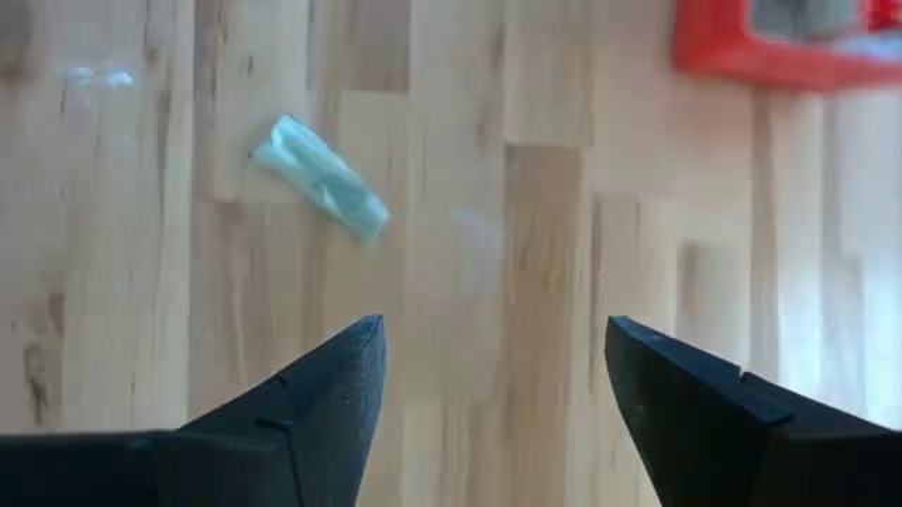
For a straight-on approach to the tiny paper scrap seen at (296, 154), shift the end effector 0.078 metres to the left and 0.028 metres up.
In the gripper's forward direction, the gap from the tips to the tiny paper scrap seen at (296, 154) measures 0.097 metres.
